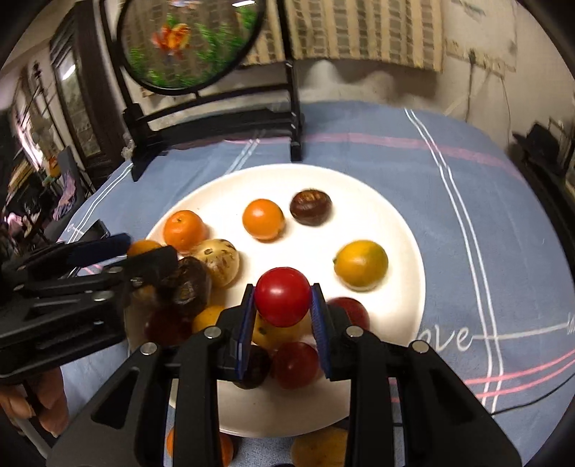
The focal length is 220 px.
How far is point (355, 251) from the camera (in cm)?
14.9
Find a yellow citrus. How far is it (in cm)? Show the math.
Position in the image: (361, 265)
Edges: (340, 280), (384, 249)
Size in pixels = √((384 − 340)² + (280 − 249)²) = 54 px
Actual size ≈ 3.8 cm
Depth = focal length × actual size / size in pixels = 220 × 3.8 / 54 = 15.5 cm
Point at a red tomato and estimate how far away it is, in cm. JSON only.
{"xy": [282, 295], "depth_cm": 10.3}
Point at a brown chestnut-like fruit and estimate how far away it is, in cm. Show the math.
Position in the image: (311, 208)
Edges: (291, 201), (330, 214)
Size in pixels = √((330 − 291)² + (214 − 201)²) = 41 px
Actual size ≈ 3.9 cm
Depth = focal length × actual size / size in pixels = 220 × 3.9 / 41 = 20.9 cm
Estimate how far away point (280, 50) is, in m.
0.60
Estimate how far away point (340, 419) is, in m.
0.09
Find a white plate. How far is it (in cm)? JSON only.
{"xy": [388, 220], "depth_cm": 17.8}
